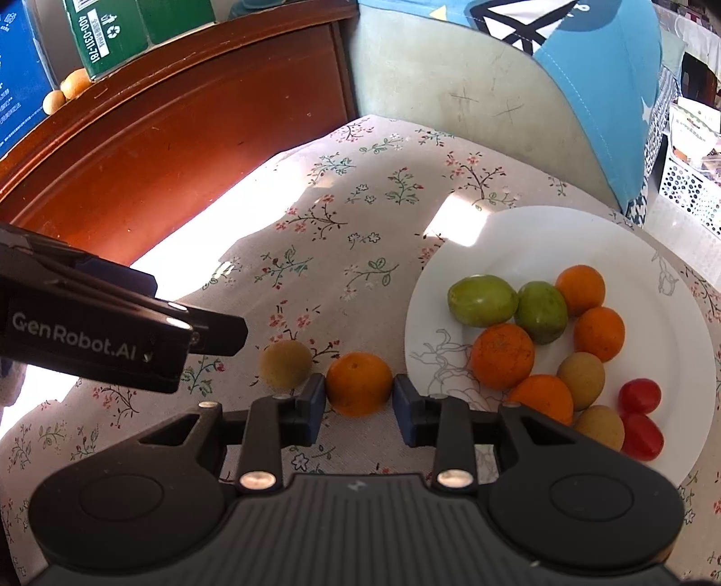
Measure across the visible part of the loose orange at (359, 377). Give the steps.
Real size: about 2.8 cm
Edges: (359, 351), (359, 417)
Size in the image = 417 - 351 = 66 px
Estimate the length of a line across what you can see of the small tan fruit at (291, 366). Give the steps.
Real size: about 2.9 cm
Edges: (258, 366), (312, 366)
Size in the image = 312 - 258 = 54 px
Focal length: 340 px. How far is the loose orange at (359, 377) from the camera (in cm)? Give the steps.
Distance from the camera = focal length * real size / size in the image = 340 * 2.8 / 66 = 14.4 cm
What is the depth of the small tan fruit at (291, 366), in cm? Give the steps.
Distance from the camera = focal length * real size / size in the image = 340 * 2.9 / 54 = 18.3 cm
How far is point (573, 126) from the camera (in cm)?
19.5
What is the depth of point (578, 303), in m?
0.150
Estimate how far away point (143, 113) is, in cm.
21.1
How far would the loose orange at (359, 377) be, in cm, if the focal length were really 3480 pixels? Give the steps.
Distance from the camera = focal length * real size / size in the image = 3480 * 2.8 / 66 = 147.6 cm
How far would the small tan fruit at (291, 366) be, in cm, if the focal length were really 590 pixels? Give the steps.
Distance from the camera = focal length * real size / size in the image = 590 * 2.9 / 54 = 31.7 cm
